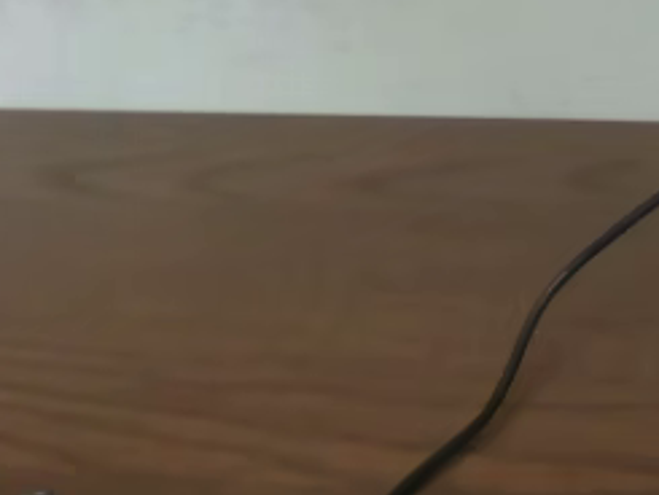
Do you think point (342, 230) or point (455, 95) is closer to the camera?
point (342, 230)
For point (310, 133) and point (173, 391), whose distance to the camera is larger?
point (310, 133)
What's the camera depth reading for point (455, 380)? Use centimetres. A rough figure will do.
37 centimetres
